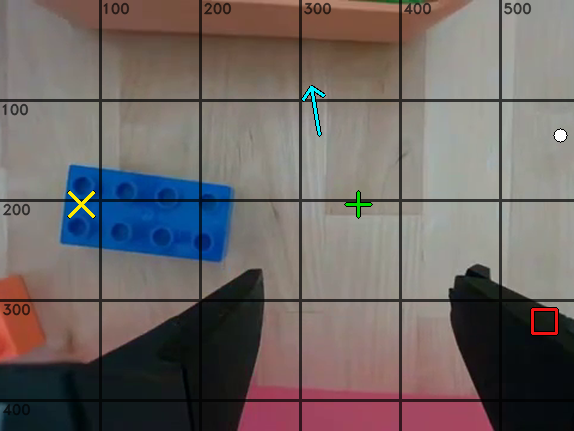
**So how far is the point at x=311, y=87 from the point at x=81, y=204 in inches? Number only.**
4.3

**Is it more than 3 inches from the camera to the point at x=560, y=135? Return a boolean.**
true

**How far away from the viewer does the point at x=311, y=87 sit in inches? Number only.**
7.1

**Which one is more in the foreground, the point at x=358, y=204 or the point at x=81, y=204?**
point at x=81, y=204

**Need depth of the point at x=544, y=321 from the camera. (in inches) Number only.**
2.7

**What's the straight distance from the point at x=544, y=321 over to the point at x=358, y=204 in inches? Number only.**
4.6

